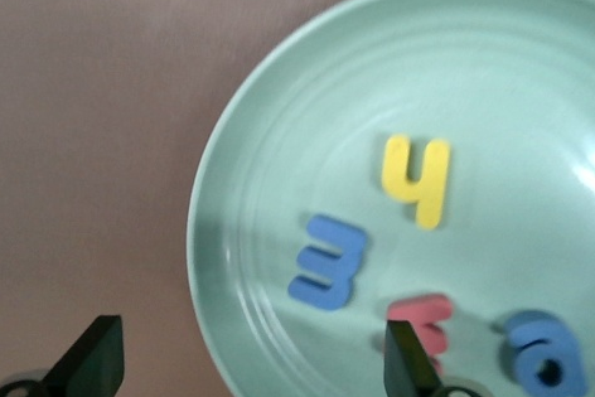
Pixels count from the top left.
Q1. by how far is the green plate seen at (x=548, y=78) above or below the gripper axis in the wrist cam image
A1. Target offset 9.1 cm up.

Q2. Is the gripper going to be short of the green plate even after moving 5 cm in the direction it points?
A2. No.

Q3. Please say if the green plate is on the left or right of the tool.
A3. My answer: right.

